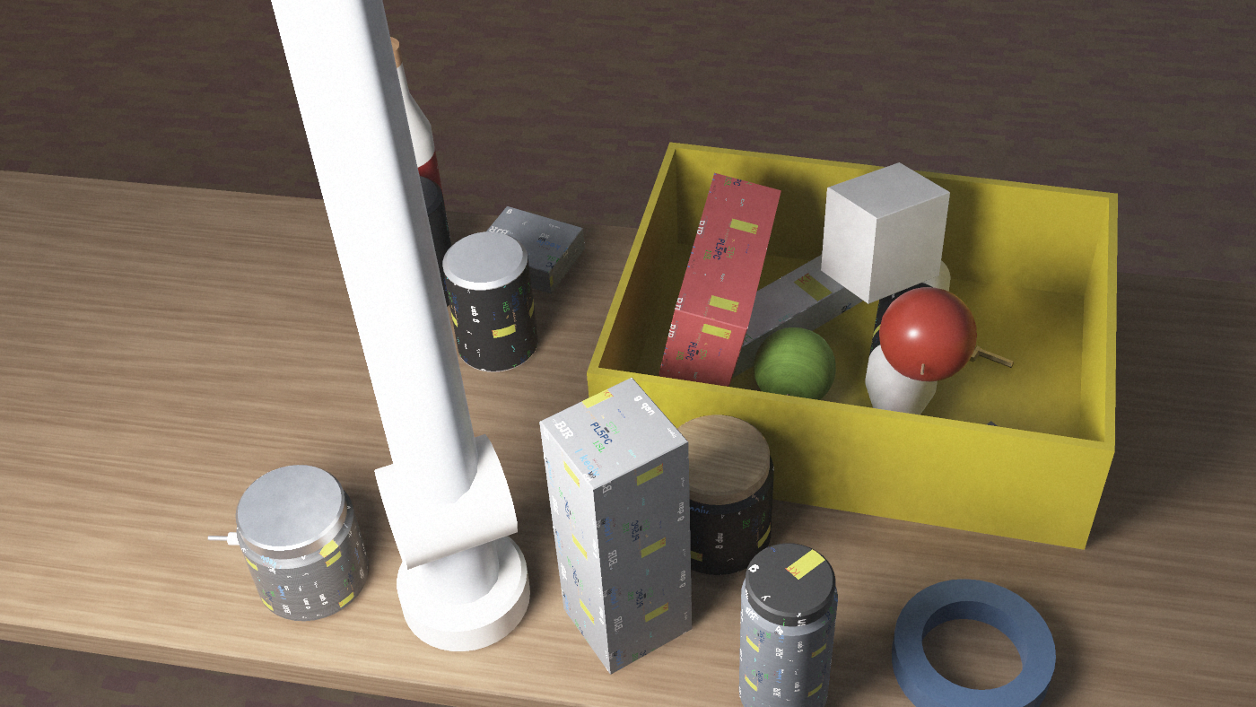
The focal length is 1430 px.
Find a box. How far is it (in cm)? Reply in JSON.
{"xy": [720, 282], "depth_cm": 117.1}
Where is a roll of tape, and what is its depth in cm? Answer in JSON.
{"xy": [980, 608], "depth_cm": 108.0}
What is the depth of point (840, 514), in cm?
116.8
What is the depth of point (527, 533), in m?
1.168
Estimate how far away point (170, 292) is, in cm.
139.1
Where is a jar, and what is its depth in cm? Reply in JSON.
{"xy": [301, 542], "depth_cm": 105.3}
